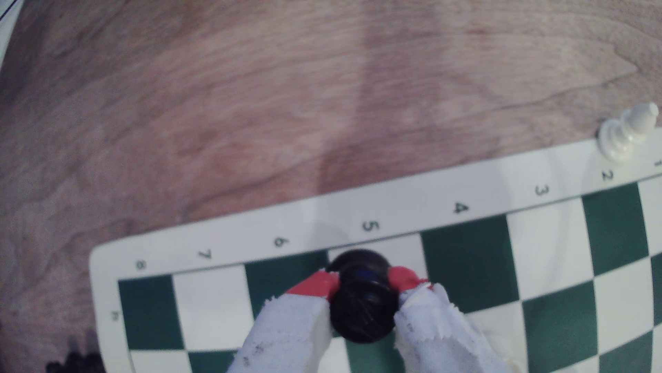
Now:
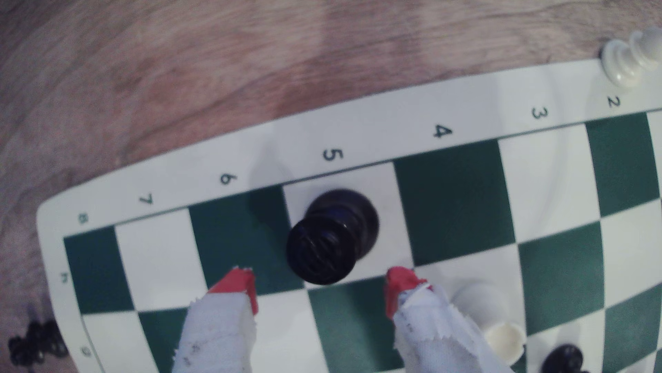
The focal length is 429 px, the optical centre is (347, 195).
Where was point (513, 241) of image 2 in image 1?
[517, 299]
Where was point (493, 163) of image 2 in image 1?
[501, 234]
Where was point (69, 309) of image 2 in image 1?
[117, 344]
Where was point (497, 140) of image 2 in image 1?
[505, 214]
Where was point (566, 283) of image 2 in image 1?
[563, 332]
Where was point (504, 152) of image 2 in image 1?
[511, 225]
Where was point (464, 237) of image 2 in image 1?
[476, 295]
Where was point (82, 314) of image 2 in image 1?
[130, 350]
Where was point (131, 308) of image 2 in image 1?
[182, 347]
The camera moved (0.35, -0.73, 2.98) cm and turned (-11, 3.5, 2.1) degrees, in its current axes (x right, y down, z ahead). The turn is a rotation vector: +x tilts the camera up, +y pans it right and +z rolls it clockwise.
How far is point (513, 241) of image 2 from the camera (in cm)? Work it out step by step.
Same point in image 1: (517, 299)
Lens distortion: too large to triangulate
Estimated depth ≈ 13.8 cm
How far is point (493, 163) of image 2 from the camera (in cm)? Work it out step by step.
Same point in image 1: (501, 234)
Lens distortion: too large to triangulate
Estimated depth ≈ 13.8 cm
